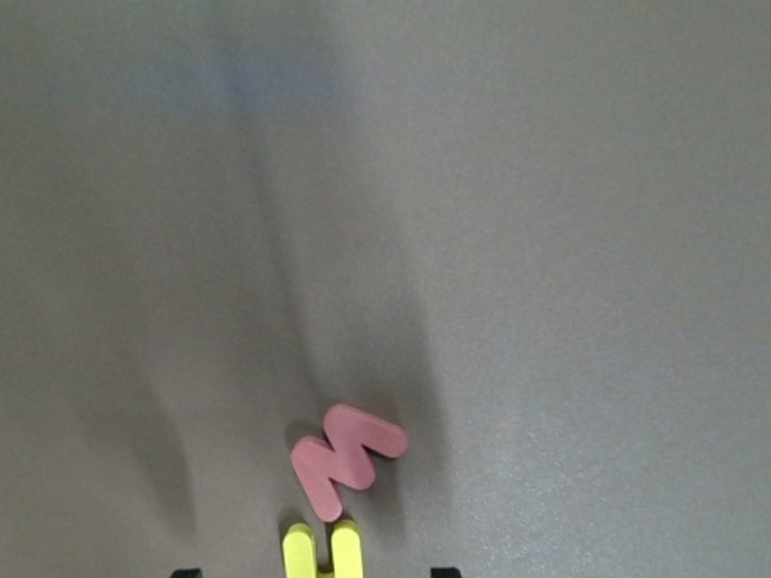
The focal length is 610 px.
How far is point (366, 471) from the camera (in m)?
0.181
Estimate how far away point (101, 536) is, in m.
0.192
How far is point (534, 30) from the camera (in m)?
0.174
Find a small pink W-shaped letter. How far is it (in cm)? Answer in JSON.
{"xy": [319, 464], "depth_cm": 18.1}
